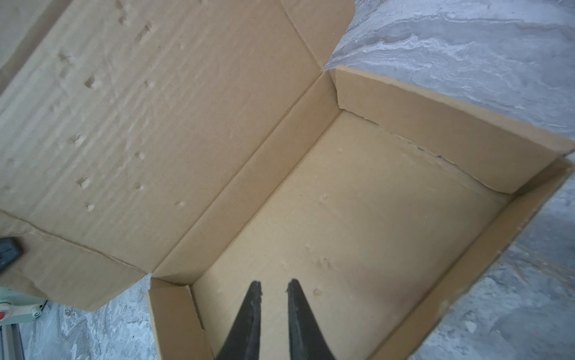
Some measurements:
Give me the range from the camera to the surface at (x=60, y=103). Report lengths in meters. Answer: 0.110 meters
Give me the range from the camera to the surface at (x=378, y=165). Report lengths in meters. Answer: 0.192 meters
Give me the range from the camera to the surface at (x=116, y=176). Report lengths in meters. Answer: 0.141 meters
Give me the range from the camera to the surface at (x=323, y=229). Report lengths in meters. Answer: 0.194 meters
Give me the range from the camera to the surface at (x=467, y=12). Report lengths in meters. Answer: 0.208 meters
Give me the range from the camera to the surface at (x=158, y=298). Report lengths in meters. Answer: 0.201 meters
